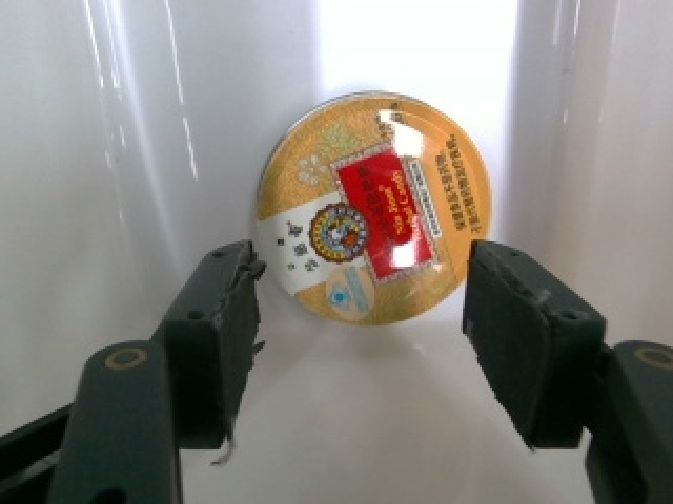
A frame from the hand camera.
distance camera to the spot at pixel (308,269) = 14cm
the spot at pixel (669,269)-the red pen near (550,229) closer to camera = no red pen visible
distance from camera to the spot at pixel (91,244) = 16cm
